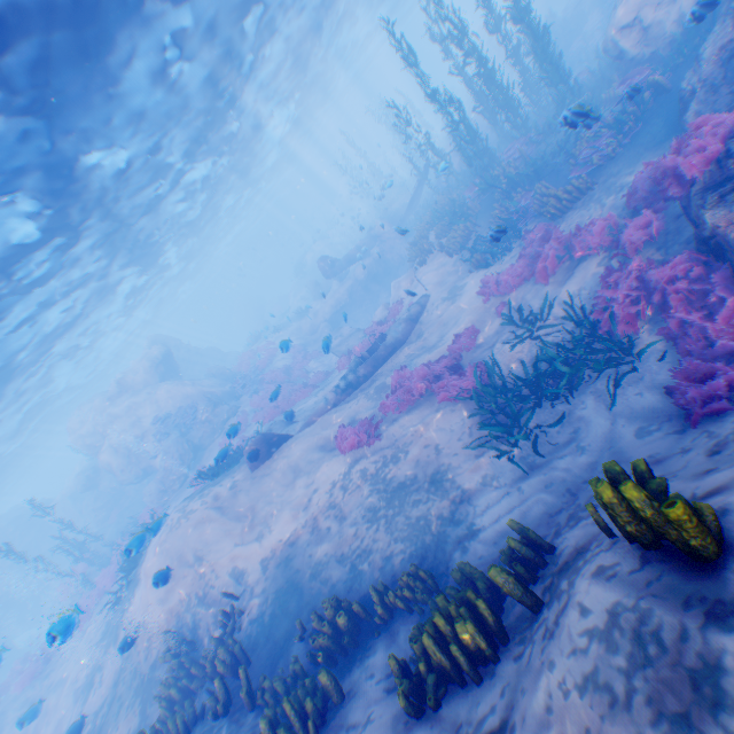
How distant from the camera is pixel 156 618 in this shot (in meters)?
11.1

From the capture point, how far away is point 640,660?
231 cm

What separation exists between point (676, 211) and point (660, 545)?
810 centimetres

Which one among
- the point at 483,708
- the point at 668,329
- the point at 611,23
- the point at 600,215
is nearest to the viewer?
the point at 483,708

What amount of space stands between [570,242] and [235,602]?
13.5m

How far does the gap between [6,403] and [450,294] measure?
94.3 feet

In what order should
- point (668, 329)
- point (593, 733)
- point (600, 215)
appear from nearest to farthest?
point (593, 733) → point (668, 329) → point (600, 215)

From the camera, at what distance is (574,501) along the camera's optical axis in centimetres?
601

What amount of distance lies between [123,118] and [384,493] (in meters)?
15.1

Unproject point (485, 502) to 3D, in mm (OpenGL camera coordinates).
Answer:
(2409, -2759, -7449)

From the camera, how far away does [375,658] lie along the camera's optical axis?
239 inches

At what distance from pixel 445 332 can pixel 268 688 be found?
11.1 m

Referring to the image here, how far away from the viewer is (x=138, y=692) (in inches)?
408

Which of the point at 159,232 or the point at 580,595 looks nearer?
the point at 580,595

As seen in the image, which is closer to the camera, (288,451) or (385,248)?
(288,451)

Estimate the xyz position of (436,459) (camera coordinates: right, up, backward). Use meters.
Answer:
(1.75, -2.32, -9.24)

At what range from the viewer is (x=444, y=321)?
1431 centimetres

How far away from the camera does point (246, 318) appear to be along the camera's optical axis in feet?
172

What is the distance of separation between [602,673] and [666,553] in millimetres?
1072

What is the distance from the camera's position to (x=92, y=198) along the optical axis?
14.7 meters

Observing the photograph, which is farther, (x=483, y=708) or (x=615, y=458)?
(x=615, y=458)

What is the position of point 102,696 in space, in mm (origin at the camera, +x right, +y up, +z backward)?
(-8959, -11174, -12438)

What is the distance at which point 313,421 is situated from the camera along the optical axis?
14164 mm
